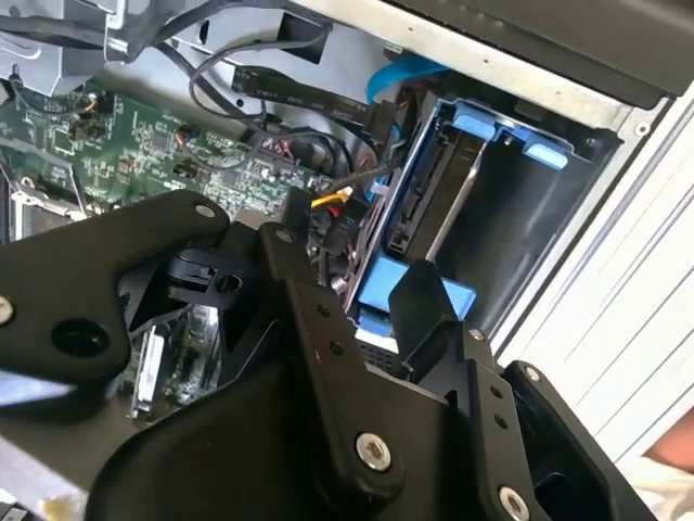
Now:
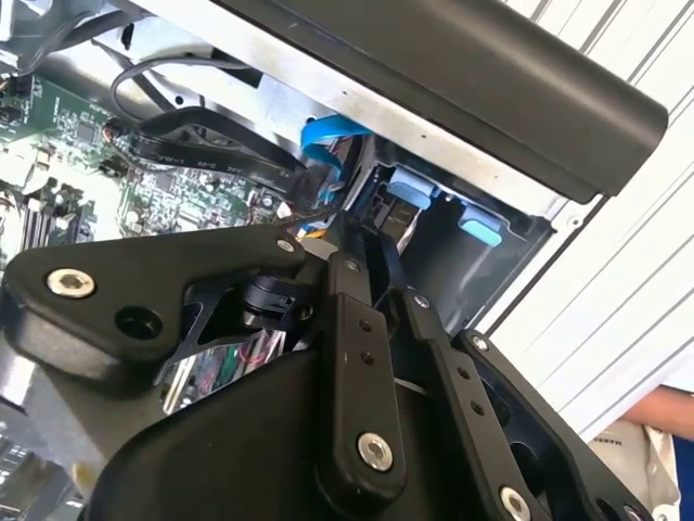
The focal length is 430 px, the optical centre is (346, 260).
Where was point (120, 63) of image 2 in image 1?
[188, 73]
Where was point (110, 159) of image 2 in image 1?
[181, 163]
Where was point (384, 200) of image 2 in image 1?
[449, 139]
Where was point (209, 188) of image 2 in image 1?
[271, 180]
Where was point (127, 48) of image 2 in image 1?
[203, 42]
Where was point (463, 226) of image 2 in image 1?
[529, 151]
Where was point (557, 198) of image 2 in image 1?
[622, 106]
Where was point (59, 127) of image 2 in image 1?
[137, 139]
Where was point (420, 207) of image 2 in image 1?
[485, 140]
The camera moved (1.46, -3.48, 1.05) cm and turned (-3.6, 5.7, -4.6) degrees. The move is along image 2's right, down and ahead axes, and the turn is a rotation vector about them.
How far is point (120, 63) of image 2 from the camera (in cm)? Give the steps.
In image 1: (188, 73)
Lens distortion: small
Without the rotation = (188, 73) rotated by (3.6, -5.7, 4.6) degrees = (150, 16)
Parallax in y = 16 - 63 = -47 px
Pixels from centre = 16 - 260 = -244 px
Depth = (focal length · move down - pixels from centre · move ahead) / parallax = (430 · (-3.48) - (-244) · 1.05) / (-47) = (-1496.4 - (-256.2)) / (-47) = -1240.2 / (-47) = 26.4 cm
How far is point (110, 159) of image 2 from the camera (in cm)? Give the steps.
In image 1: (181, 163)
Lens distortion: small
Without the rotation = (181, 163) rotated by (3.6, -5.7, 4.6) degrees = (136, 114)
Parallax in y = 114 - 159 = -45 px
Pixels from centre = 114 - 260 = -146 px
Depth = (focal length · move down - pixels from centre · move ahead) / parallax = (430 · (-3.48) - (-146) · 1.05) / (-45) = (-1496.4 - (-153.3)) / (-45) = -1343.1 / (-45) = 29.8 cm
